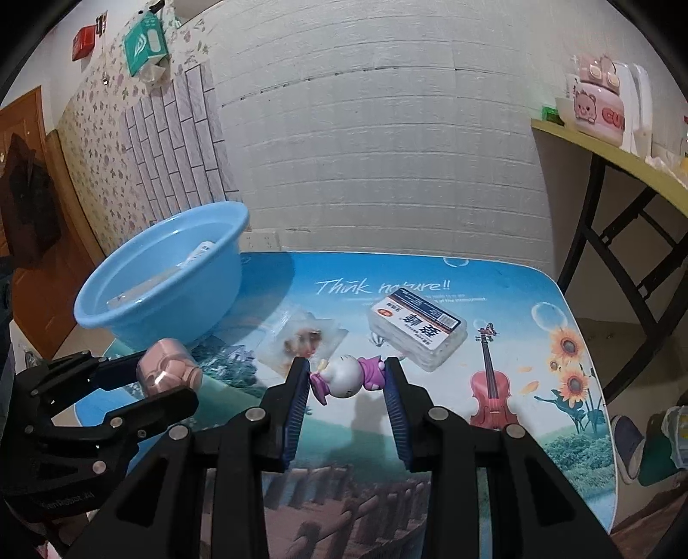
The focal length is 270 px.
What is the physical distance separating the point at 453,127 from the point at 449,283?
49.0 centimetres

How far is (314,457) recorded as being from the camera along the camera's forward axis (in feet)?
0.52

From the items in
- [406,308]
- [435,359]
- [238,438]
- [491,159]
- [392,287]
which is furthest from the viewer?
[491,159]

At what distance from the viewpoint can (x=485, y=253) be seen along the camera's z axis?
2.381ft

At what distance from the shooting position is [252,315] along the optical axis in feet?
0.93

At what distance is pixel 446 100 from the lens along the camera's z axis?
476 mm

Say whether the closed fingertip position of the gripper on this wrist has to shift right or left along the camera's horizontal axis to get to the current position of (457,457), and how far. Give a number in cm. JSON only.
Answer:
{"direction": "right", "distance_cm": 2.9}

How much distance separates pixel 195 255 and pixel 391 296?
25.9cm

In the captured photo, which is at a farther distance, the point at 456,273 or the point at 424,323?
the point at 456,273

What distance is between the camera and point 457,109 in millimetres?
483

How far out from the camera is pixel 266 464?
0.07 meters

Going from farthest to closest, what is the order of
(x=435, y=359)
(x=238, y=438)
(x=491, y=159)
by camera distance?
1. (x=491, y=159)
2. (x=435, y=359)
3. (x=238, y=438)

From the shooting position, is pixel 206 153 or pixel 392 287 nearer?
pixel 392 287

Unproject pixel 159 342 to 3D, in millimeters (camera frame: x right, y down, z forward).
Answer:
(-113, 29, 130)

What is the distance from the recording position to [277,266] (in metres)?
0.36

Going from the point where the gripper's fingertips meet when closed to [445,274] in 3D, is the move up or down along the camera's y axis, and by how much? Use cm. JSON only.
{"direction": "up", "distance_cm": 6.1}

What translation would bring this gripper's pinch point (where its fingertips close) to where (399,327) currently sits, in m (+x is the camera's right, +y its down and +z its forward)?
(0.044, -0.010, 0.084)

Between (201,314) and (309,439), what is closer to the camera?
(309,439)

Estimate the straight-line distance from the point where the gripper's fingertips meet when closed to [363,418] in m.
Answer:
0.07

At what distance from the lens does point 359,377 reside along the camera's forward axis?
112 millimetres

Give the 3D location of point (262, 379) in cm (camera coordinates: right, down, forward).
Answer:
(-7.2, 7.3, 21.5)

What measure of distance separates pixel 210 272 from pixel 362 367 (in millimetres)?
180

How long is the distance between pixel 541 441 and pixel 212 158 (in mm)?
1043

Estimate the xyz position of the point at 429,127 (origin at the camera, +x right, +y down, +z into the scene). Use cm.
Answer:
(21.2, -42.1, 54.0)

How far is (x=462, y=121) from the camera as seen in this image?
500 millimetres

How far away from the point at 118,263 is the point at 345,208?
0.63 metres

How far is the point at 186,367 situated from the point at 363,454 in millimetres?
126
